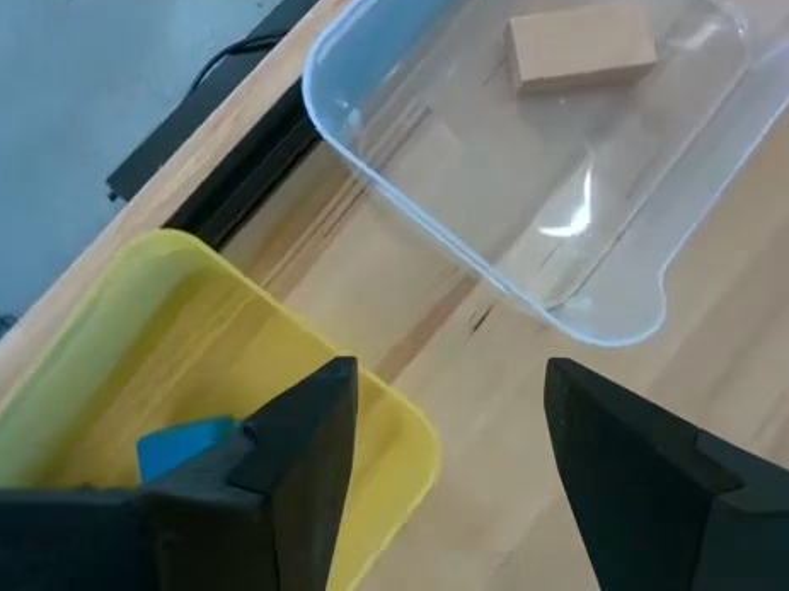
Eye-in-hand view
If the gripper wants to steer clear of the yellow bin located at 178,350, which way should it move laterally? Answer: right
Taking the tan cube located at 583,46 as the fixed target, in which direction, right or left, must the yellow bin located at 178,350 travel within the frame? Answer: right
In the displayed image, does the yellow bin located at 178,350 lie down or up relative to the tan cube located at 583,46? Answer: down
